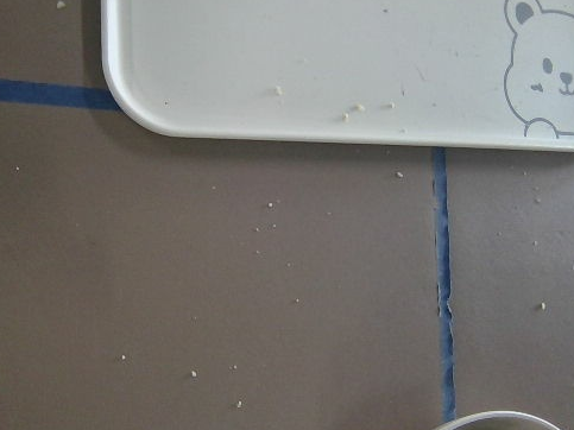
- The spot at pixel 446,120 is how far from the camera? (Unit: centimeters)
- 34.0 cm
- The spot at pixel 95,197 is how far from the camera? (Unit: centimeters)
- 25.0 cm
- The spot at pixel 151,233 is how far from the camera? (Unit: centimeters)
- 26.0 cm
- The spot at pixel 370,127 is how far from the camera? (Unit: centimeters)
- 31.6 cm
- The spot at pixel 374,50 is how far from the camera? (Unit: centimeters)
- 32.2 cm
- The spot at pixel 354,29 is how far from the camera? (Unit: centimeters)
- 31.7 cm
